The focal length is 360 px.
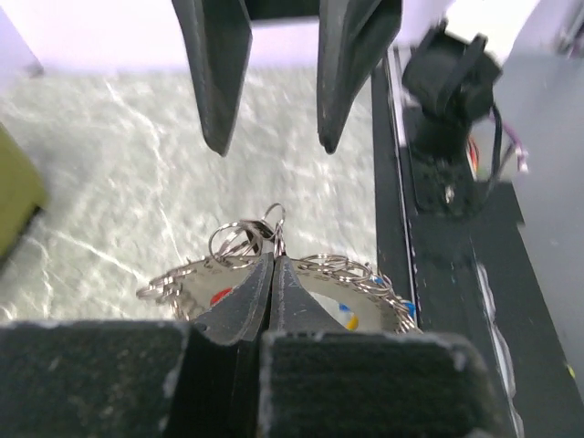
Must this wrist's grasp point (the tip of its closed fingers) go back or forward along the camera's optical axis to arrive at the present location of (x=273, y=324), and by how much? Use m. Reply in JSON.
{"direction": "back", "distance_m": 0.069}

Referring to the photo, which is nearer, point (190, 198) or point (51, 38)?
point (190, 198)

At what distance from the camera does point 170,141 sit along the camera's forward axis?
0.54 m

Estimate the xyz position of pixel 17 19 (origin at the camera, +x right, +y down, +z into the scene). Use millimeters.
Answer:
(-524, -387, 681)

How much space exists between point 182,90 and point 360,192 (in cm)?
38.6

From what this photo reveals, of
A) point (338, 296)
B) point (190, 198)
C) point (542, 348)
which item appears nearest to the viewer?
point (338, 296)

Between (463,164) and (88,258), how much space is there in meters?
0.46

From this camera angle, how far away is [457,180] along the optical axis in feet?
1.39

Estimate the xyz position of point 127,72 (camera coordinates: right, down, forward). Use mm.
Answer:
(-318, -289, 688)

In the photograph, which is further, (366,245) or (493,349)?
(366,245)

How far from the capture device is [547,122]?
48.4 centimetres

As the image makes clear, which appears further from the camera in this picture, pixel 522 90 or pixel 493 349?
pixel 522 90

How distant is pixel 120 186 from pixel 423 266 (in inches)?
15.70

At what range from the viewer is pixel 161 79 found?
65.8cm

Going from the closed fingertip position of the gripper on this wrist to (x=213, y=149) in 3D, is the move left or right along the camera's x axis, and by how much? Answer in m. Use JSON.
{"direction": "left", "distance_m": 0.025}

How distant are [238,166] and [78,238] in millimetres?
218

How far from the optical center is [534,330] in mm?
313

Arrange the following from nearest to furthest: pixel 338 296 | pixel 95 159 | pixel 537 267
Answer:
pixel 338 296, pixel 537 267, pixel 95 159

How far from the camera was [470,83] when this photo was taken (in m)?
0.34

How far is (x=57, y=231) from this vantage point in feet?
1.46

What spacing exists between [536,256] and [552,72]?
374 millimetres

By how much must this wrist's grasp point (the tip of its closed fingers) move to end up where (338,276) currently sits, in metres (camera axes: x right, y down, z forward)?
(0.027, 0.006, 0.007)

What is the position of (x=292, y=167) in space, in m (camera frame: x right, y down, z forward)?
(0.002, -0.072, 0.478)

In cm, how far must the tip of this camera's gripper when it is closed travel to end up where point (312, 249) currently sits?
24.7

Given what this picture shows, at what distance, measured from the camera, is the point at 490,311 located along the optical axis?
32.7 centimetres

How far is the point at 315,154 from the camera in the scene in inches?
19.27

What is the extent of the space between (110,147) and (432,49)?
1.518ft
